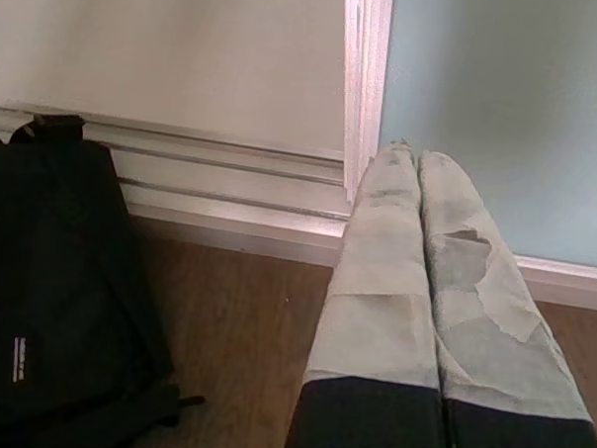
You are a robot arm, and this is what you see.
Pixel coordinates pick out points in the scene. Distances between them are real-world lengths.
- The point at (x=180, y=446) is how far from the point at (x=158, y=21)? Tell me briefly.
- Looks like 47.0 centimetres.
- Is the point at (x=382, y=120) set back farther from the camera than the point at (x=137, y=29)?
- no
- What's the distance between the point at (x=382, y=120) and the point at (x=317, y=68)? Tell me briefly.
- Just about 27.8 centimetres.
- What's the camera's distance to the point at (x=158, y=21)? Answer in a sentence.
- I'd say 75.0 centimetres.
